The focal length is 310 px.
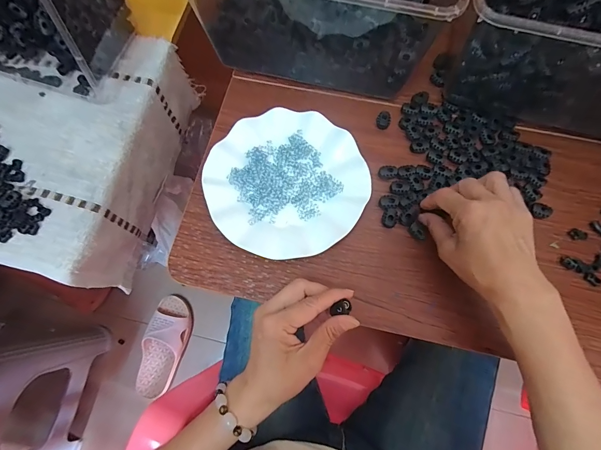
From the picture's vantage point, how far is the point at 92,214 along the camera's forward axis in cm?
39.6

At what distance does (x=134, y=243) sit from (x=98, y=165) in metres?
0.134

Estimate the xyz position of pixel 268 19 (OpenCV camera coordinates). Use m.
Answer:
(-0.036, -0.232, 0.352)

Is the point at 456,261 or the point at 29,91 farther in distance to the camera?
the point at 29,91

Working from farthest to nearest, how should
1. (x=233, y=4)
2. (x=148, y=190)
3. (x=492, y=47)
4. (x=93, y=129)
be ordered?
(x=148, y=190)
(x=93, y=129)
(x=233, y=4)
(x=492, y=47)

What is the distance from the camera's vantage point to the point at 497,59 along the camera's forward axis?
0.349 meters

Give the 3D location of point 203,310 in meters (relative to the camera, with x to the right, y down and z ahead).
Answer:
(-0.305, 0.270, 0.983)

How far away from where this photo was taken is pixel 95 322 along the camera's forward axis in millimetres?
815

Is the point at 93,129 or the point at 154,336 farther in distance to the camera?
the point at 154,336

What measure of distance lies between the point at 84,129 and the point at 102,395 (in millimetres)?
681

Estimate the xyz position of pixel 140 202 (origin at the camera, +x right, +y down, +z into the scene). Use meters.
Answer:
(-0.244, -0.034, 0.476)

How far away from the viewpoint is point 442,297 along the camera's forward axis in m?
0.348

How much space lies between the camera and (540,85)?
1.099ft

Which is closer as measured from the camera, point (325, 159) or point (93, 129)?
point (325, 159)

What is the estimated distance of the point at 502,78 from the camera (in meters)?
0.348

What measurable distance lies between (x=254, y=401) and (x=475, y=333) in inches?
9.25

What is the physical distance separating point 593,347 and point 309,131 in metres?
0.390

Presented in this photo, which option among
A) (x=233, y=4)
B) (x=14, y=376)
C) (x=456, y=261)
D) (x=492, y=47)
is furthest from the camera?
(x=14, y=376)

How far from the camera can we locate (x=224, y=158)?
0.372 meters

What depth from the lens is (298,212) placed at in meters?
0.368

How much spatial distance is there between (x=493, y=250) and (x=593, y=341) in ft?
0.602

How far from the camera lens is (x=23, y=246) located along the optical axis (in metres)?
0.382

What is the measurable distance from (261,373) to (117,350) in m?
0.695
